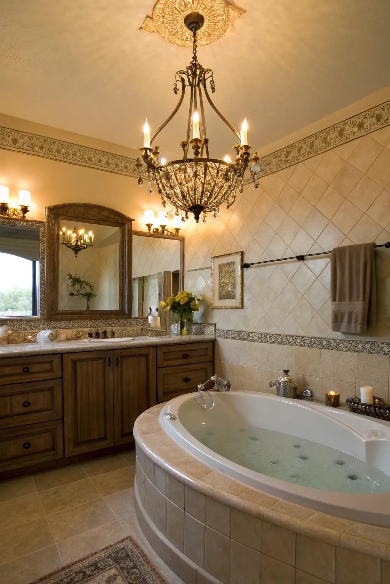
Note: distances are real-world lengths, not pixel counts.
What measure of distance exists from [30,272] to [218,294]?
171cm

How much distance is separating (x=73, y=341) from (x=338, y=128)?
267 centimetres

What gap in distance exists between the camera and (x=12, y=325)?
2717 millimetres

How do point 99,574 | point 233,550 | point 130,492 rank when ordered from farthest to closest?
point 130,492
point 99,574
point 233,550

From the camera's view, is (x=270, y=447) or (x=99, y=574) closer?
(x=99, y=574)

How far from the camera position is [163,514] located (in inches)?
60.0

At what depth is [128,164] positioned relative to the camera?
3.35 meters

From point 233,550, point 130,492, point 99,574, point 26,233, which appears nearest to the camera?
point 233,550

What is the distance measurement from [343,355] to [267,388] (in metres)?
0.76

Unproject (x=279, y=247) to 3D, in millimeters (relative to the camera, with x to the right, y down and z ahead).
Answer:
(702, -373, 2805)

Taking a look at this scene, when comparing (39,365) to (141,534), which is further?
(39,365)

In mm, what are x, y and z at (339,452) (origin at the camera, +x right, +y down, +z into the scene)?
(850, 944, 1981)

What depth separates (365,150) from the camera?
229cm

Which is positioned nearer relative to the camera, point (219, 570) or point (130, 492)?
point (219, 570)

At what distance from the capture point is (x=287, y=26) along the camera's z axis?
5.80 feet

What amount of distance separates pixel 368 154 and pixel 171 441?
220 centimetres

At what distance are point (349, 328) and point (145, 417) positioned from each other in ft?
4.69

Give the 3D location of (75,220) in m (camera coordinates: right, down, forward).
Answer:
(-1.09, -0.65, 3.06)

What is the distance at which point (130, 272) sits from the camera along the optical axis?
339cm

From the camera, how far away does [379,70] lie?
206cm

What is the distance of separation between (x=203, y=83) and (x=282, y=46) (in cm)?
63

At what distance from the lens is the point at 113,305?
3.28 m

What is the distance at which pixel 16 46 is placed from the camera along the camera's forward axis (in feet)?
6.24
